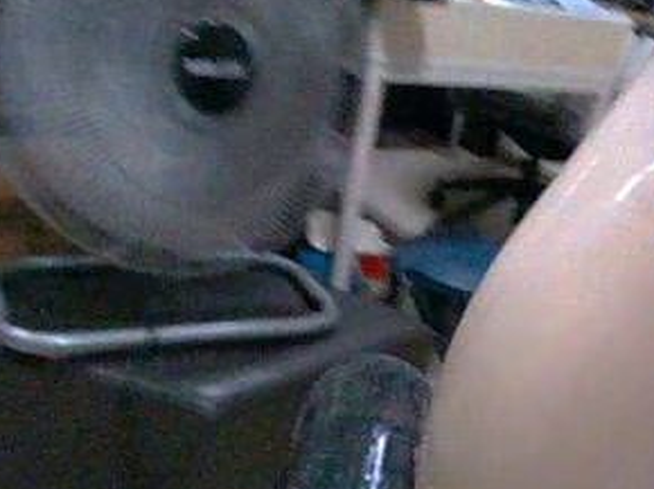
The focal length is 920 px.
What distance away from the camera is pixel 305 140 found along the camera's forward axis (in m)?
1.066

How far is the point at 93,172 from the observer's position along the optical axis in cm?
97.0

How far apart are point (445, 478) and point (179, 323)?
1.024 metres

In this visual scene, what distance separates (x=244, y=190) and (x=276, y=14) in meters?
0.191

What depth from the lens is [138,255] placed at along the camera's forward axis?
101.9cm

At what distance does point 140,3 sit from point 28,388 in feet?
1.380

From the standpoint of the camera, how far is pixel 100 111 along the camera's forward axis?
37.66 inches

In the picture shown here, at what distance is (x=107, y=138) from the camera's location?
38.04 inches

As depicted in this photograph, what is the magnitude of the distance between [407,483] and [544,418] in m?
0.014

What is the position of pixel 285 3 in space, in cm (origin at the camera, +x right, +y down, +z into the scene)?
(-4.2, -25.7, 102.2)

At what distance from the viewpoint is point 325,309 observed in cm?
113.9

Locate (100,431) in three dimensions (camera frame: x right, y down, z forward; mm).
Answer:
(-243, 203, 1006)

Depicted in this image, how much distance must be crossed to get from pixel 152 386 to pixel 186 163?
0.238m

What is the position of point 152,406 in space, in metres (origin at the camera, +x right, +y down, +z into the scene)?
(-0.182, 0.171, 0.977)

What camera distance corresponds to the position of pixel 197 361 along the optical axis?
1.023 meters

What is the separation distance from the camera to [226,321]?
105.2 cm

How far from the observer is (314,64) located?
3.443 feet
